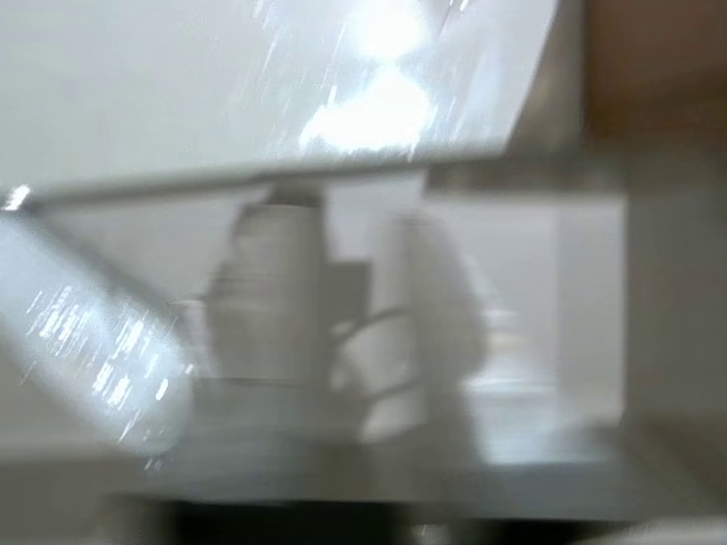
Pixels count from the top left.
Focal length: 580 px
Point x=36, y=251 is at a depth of 46.6 cm.
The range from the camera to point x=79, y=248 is 46.9 cm.
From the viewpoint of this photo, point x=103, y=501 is 49.0 cm away.
